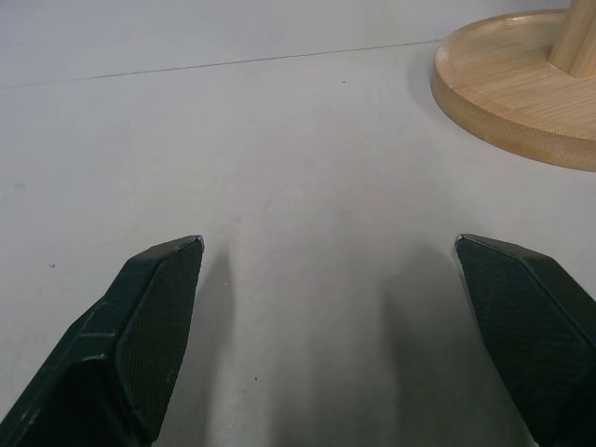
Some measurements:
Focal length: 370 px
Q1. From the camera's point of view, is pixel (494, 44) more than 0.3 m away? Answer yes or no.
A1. No

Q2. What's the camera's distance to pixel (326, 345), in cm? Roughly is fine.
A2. About 10 cm

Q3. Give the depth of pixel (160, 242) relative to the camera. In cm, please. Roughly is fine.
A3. About 13 cm

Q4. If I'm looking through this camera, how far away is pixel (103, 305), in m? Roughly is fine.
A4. About 0.06 m

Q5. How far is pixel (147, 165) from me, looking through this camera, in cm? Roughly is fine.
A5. About 16 cm

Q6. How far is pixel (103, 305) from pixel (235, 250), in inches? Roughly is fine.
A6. About 2 in

